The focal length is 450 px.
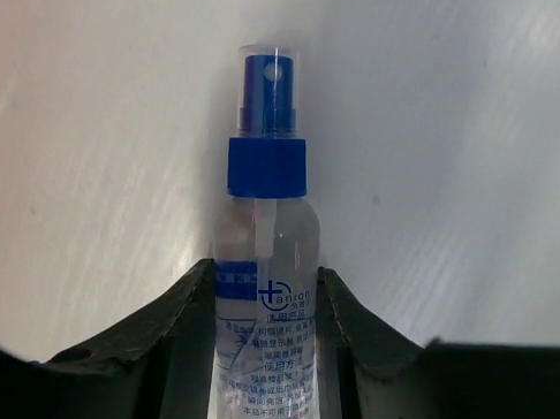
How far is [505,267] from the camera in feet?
0.495

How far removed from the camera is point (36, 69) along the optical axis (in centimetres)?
14.4

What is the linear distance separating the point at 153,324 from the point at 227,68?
0.278 feet

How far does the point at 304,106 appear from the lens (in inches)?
5.67

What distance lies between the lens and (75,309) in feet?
0.511

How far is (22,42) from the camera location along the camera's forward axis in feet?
0.467

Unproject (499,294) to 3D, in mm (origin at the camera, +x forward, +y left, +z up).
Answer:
(152, -75, -29)

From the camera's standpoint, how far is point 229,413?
5.22 inches

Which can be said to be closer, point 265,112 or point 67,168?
point 265,112

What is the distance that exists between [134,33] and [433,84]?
3.72 inches

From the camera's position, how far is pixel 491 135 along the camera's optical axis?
0.144 m

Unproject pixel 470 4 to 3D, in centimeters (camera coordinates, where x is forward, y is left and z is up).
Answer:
(13.8, -5.8, 6.3)

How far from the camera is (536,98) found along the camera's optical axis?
0.142m

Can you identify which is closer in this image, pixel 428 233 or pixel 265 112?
pixel 265 112

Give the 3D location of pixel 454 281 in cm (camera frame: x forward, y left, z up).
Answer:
(15.2, -5.9, -2.5)

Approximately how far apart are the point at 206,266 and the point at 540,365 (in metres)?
0.115

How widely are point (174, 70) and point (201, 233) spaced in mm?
52

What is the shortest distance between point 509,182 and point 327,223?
61 millimetres

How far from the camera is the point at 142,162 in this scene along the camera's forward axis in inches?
5.81

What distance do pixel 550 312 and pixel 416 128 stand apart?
80mm
